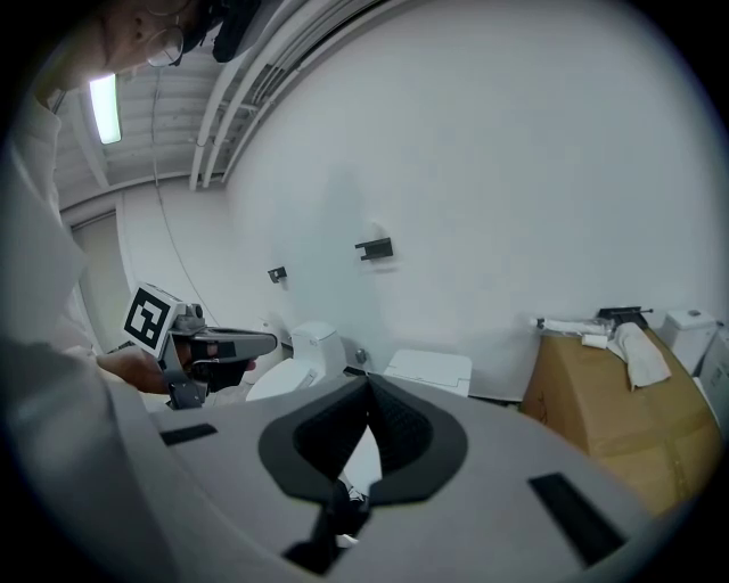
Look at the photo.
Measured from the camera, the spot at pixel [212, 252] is seventy-four inches away.
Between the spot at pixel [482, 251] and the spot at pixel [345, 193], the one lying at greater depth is the spot at pixel [345, 193].
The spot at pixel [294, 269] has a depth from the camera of fifty-six inches.
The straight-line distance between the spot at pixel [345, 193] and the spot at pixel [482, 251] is thirty-one inches.
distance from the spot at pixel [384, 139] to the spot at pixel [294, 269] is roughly forty-six inches
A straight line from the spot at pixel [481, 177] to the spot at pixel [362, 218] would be twenty-four inches long.
